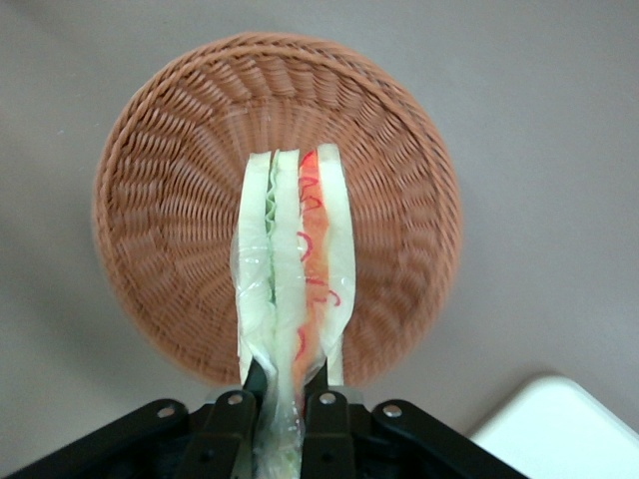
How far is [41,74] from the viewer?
0.342 m

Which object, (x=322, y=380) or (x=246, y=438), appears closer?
(x=246, y=438)

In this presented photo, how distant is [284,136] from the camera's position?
12.82 inches

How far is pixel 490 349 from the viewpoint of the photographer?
36.7cm

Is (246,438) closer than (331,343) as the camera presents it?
Yes

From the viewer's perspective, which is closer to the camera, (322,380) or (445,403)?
(322,380)

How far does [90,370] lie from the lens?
1.320ft

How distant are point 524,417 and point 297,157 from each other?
0.351m

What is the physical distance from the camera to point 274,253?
159 mm

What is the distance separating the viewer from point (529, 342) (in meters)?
0.362

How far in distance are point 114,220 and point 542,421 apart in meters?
0.437

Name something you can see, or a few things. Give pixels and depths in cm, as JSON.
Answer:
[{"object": "sandwich", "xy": [296, 269], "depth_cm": 15.5}]

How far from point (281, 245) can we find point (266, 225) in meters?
0.013

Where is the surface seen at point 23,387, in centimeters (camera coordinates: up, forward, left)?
(-15.3, 41.2, 31.9)

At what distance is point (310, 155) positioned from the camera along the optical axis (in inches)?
7.59

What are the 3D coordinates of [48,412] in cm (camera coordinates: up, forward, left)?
(-18.2, 41.7, 29.6)

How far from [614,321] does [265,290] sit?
0.357m

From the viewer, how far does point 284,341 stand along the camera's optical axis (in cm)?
14.1
